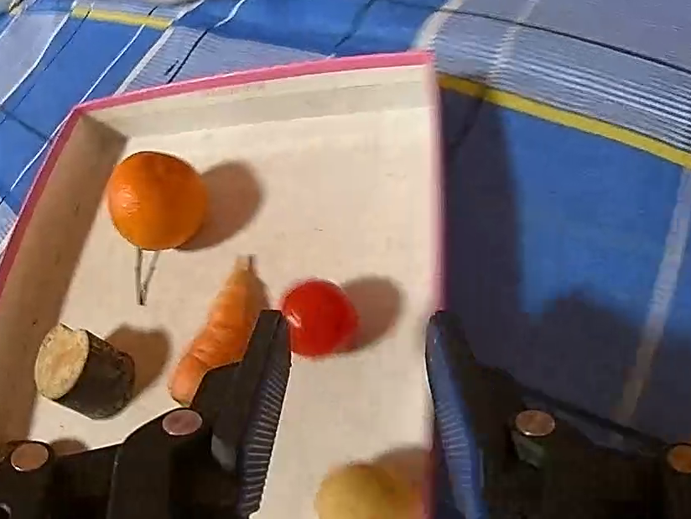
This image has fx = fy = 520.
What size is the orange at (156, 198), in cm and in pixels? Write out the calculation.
Real span ≈ 3.8 cm
Edges: (151, 152), (162, 248)
Span in the image = √((162 − 151)² + (248 − 152)²) = 97 px
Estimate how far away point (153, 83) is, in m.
0.29
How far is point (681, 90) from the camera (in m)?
0.19
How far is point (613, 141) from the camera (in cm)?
19.1
